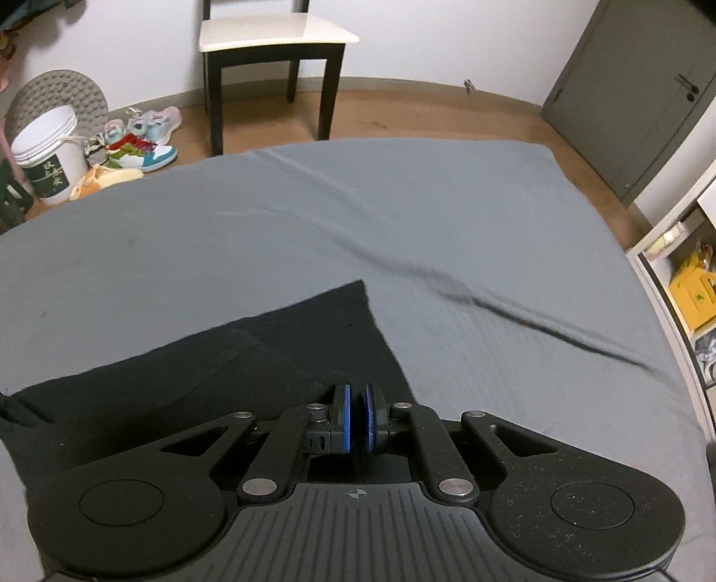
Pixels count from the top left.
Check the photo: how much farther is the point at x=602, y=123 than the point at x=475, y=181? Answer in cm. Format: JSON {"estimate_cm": 103.2}
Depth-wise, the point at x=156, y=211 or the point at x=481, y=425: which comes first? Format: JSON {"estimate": "point at x=481, y=425"}
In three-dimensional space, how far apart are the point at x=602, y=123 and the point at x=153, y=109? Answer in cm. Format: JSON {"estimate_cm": 233.2}
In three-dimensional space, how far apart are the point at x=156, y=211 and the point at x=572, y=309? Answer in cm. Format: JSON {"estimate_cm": 36.7}
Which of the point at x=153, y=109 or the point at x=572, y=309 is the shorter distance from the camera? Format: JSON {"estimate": "point at x=572, y=309"}
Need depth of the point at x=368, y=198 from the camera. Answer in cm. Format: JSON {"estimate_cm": 26.8}
